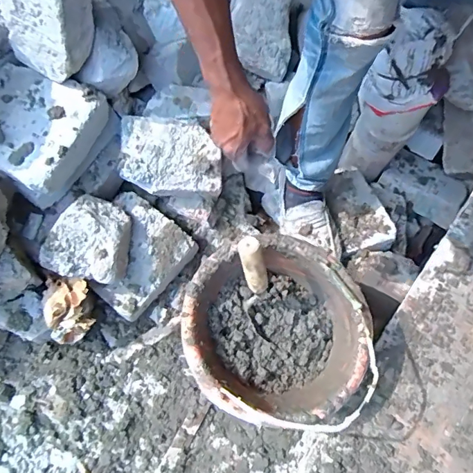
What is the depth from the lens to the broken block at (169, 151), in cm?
85.2
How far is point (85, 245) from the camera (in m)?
0.773
